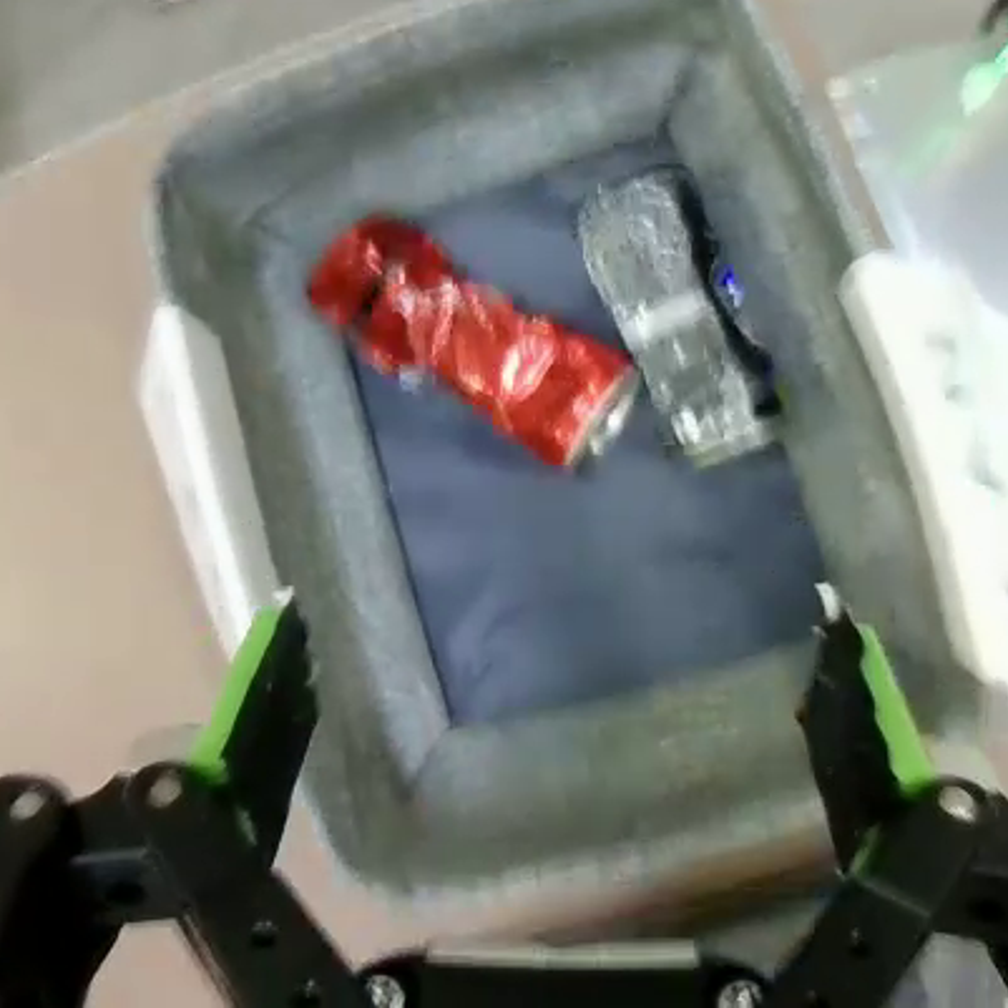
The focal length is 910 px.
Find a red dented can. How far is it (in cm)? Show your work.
Position in the image: (551, 385)
Endpoints: (326, 254), (618, 432)
Apparent span = sqrt((618 - 326)**2 + (432 - 254)**2) = 342 px
Real span ~ 13.1 cm
Distance from the camera = focal length * real span / apparent span = 910 * 13.1 / 342 = 34.9 cm
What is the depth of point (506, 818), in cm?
31.1
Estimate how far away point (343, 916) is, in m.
0.36
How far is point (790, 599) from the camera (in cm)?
33.6
